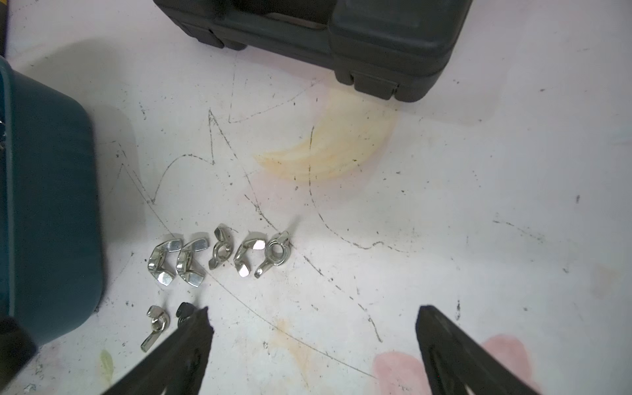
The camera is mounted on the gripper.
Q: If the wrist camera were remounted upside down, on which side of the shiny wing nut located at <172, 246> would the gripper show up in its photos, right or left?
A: left
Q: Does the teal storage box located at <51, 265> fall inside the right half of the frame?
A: no
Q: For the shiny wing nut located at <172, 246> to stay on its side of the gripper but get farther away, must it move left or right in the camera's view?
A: left
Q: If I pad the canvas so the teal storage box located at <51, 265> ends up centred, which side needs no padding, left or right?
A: right
